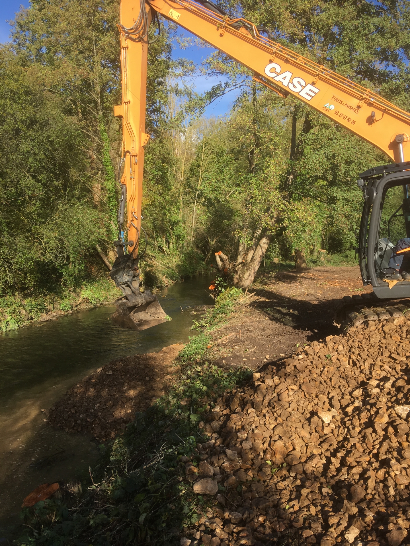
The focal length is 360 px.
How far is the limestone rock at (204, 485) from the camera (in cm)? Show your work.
Endpoints: (193, 486), (218, 486)
Physical span ~ 21.5 cm
Apparent span = 218 - 193 = 25 px
Distance = focal length * physical span / apparent span = 360 * 21.5 / 25 = 309.6 cm
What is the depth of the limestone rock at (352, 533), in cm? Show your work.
Endpoints: (356, 527), (346, 540)
Physical span ~ 11.2 cm
Apparent span = sqrt((356 - 346)**2 + (540 - 527)**2) = 16 px
Distance = focal length * physical span / apparent span = 360 * 11.2 / 16 = 252.0 cm
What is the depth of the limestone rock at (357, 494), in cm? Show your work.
Endpoints: (356, 484), (356, 502)
Physical span ~ 14.5 cm
Apparent span = 502 - 484 = 18 px
Distance = focal length * physical span / apparent span = 360 * 14.5 / 18 = 290.0 cm
